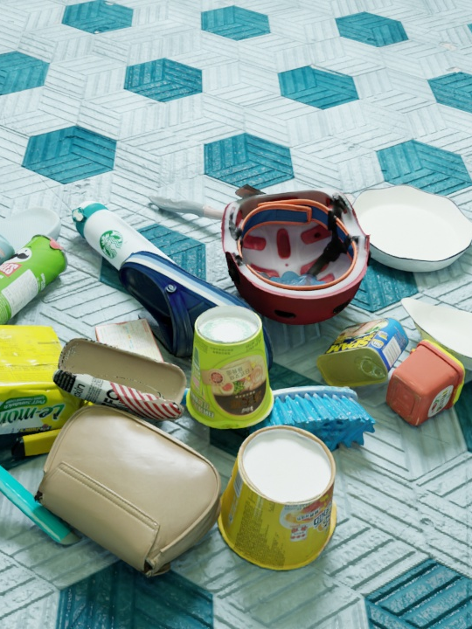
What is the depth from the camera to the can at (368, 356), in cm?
109.0
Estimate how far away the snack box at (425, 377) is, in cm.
105.7
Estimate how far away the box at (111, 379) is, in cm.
97.6
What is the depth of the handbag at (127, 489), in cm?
91.5
